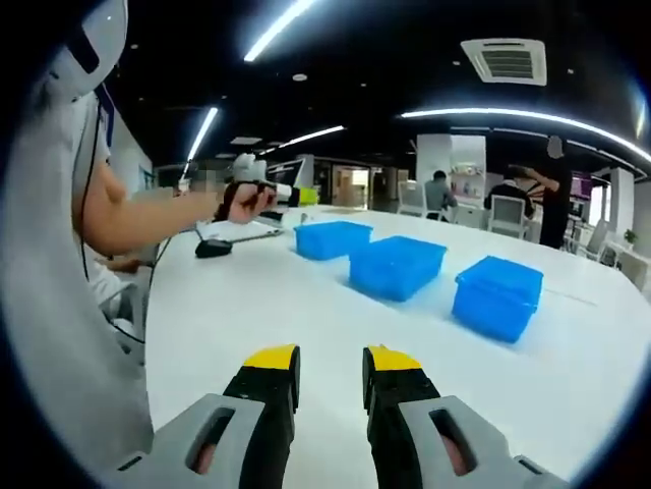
Quick check: how far is the point at (275, 320) from the white table at (305, 316) in centimeters? Answer in JSON.
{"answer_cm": 3.9}
Quick check: how far is the point at (200, 393) from the point at (476, 265) in centimeters? Answer in JSON.
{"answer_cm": 38.5}
Quick check: how far is the point at (245, 381) from the point at (301, 208) in centimeters? Answer in JSON.
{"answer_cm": 140.2}
Quick check: how far is the point at (481, 384) from the point at (406, 198) in centimeters? Answer in JSON.
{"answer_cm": 275.1}
please estimate depth for the white table at (305, 316)
(Unit: centimeters) Answer in JSON.
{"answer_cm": 25.9}
Which is further into the scene, the point at (406, 198) or the point at (275, 320)? Answer in JSON.
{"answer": "point at (406, 198)"}
